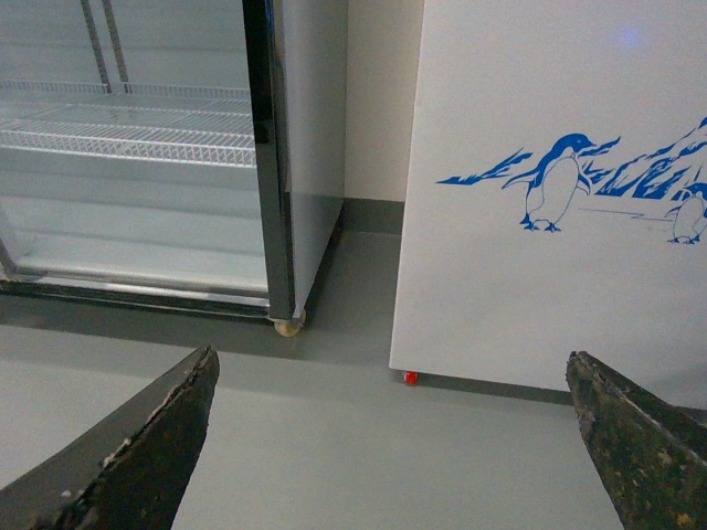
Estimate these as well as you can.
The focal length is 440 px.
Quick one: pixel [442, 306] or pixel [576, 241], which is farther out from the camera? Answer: pixel [442, 306]
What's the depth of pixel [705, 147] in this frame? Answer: 46.9 cm
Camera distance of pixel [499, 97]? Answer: 47.3 cm
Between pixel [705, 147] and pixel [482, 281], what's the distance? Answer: 28.3 cm
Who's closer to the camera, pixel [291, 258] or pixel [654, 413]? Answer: pixel [654, 413]
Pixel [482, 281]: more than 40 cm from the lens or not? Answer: yep
